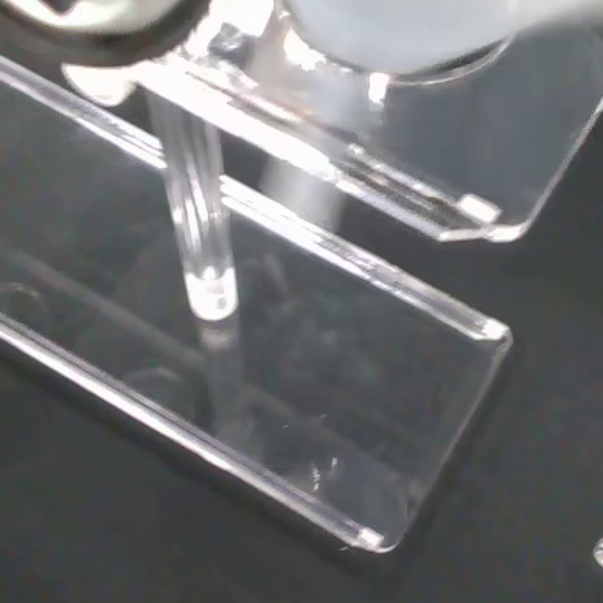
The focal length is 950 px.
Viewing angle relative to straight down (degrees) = 28
